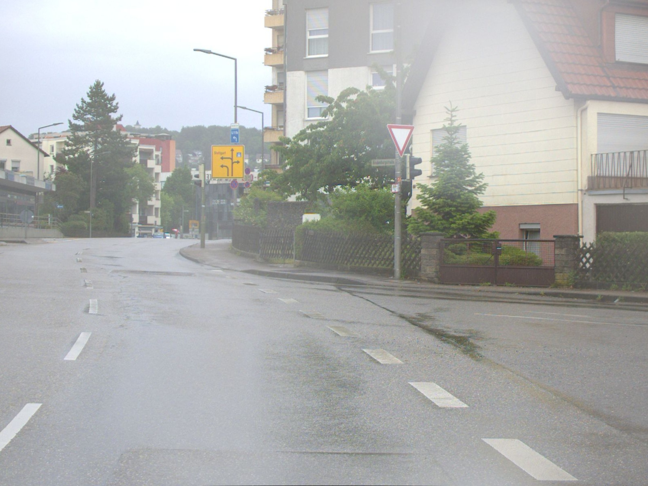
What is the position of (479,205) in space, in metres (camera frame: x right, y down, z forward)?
(3.58, -0.86, 32.06)

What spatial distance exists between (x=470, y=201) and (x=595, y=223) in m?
3.12

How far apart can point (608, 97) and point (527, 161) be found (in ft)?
9.80

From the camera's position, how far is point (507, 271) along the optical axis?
3019 cm

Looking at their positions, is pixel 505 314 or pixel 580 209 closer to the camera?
pixel 505 314

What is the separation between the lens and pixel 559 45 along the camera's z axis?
109 feet

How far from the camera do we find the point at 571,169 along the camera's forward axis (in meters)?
33.2

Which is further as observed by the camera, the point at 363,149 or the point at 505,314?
the point at 363,149

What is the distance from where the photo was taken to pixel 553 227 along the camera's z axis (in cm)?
3376

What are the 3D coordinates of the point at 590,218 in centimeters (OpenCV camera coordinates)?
(627, -56, 3265)

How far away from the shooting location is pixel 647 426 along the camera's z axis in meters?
10.5

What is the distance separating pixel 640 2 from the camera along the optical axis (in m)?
33.8

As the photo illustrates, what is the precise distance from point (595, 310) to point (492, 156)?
14.0 meters

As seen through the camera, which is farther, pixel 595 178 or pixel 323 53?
pixel 323 53

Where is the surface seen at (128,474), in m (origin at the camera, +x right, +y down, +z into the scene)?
(-1.15, 1.35, 8.17)

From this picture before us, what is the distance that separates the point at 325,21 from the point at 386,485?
57926mm

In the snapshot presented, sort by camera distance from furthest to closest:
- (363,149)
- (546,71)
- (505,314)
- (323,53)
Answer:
1. (323,53)
2. (363,149)
3. (546,71)
4. (505,314)

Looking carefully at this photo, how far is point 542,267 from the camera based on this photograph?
97.0 ft

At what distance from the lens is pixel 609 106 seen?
32658 millimetres

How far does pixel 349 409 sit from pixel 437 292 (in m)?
16.4

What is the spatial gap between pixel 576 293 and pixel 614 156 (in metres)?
6.92

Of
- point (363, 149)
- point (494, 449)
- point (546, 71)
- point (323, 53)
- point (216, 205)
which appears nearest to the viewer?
point (494, 449)

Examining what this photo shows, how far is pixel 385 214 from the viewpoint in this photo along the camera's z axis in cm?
3634
